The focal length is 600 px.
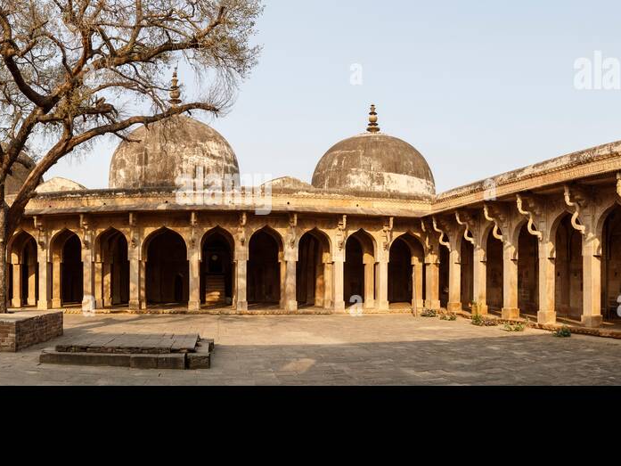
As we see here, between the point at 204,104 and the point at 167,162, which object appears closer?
the point at 204,104

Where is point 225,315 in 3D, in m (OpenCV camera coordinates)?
(-2.92, 2.85, 20.42)

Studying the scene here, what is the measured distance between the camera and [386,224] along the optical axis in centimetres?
2331

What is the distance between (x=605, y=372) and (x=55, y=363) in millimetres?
8622

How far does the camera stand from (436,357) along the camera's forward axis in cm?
1130

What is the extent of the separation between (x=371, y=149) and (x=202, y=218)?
11.3m

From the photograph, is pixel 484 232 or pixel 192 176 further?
pixel 192 176

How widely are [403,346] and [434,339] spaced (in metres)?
1.85

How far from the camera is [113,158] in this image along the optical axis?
86.9ft

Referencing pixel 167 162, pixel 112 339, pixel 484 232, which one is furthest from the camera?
pixel 167 162

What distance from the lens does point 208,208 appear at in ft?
67.1

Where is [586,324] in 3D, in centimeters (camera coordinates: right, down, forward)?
(685, 231, 1631)

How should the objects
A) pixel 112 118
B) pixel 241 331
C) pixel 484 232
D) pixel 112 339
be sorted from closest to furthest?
1. pixel 112 339
2. pixel 112 118
3. pixel 241 331
4. pixel 484 232

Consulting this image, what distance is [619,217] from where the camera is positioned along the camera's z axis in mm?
20127

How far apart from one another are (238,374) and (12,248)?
57.9 ft

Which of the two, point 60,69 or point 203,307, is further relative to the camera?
point 203,307

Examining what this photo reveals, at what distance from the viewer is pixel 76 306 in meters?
22.7

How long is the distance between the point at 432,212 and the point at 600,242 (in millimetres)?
6954

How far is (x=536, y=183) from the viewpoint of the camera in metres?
17.1

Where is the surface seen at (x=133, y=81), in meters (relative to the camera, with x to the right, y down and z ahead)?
(-3.89, -3.33, 12.78)

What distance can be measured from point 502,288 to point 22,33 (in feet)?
67.0

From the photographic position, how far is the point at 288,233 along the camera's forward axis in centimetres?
2200

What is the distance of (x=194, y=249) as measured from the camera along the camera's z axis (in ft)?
69.2
